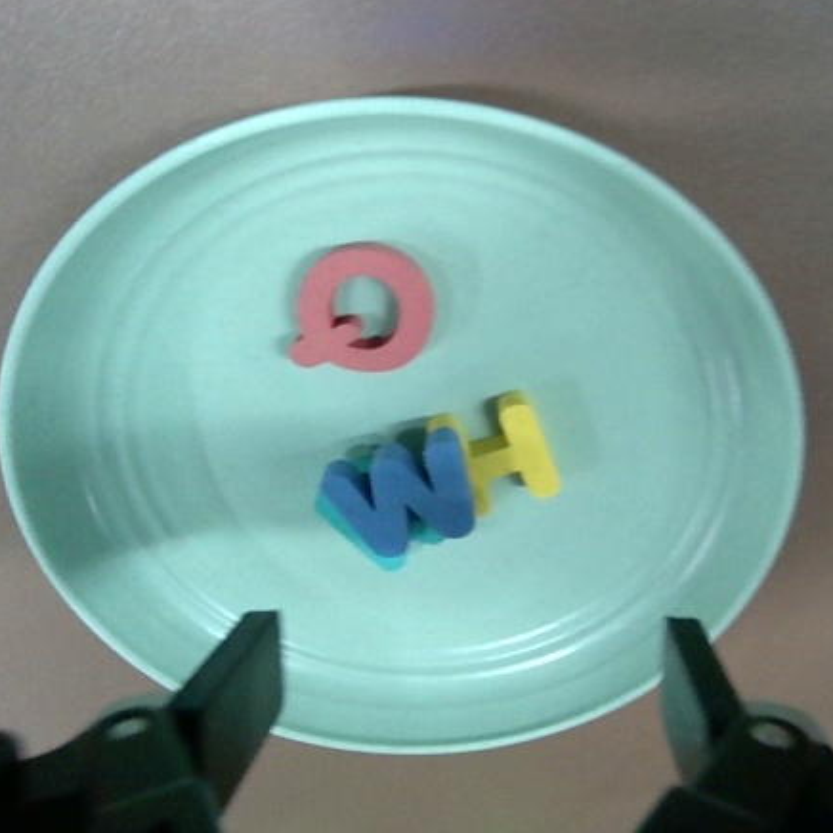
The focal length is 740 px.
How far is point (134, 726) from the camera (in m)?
0.107
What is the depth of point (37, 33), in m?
0.156
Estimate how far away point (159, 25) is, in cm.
15.7
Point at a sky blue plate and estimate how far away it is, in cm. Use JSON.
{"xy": [167, 442], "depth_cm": 20.2}
